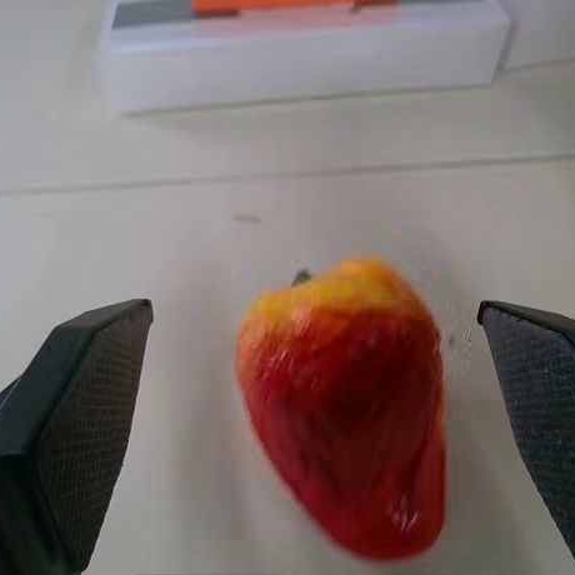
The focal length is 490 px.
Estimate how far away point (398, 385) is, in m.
0.099
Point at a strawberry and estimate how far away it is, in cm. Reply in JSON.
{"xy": [346, 399], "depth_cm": 9.7}
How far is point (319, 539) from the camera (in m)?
0.117
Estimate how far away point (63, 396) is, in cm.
6.4
